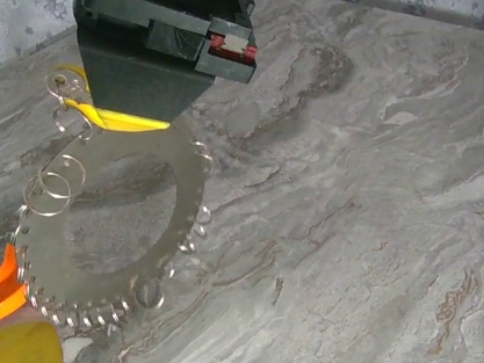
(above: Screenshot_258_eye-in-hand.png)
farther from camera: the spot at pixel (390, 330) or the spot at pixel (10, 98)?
The spot at pixel (10, 98)

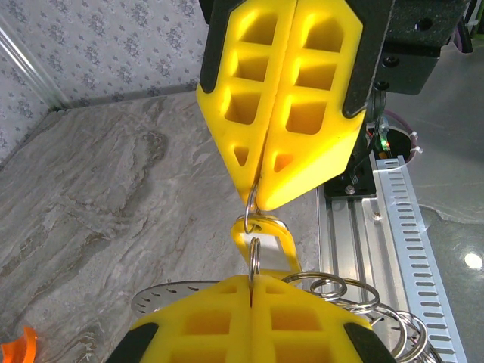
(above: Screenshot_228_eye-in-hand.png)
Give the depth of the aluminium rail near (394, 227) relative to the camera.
14.9 inches

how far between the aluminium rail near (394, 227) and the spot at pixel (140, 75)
27.9 inches

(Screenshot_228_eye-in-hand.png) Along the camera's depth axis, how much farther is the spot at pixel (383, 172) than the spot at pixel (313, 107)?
13.8 inches

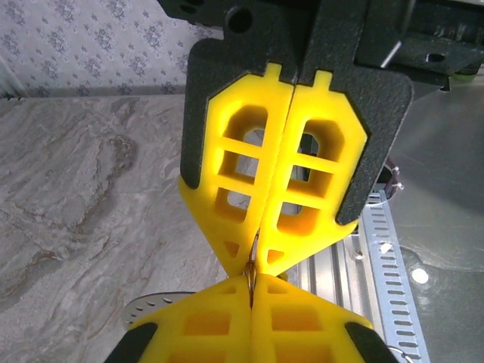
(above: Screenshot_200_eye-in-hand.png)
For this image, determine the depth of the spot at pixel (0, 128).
24.8 inches

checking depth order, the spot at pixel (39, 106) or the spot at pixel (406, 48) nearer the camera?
The spot at pixel (406, 48)

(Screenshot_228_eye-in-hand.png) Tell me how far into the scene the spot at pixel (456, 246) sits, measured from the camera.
13.5 inches

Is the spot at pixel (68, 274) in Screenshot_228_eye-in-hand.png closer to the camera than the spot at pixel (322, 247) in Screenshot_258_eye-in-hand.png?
No

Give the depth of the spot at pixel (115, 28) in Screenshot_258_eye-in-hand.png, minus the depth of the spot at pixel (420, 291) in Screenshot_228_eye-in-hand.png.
-5.3 inches

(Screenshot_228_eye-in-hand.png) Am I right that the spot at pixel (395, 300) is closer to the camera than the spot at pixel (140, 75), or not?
Yes

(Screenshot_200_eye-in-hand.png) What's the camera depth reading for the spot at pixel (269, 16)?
2.6 inches

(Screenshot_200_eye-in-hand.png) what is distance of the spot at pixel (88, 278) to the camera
15.2 inches

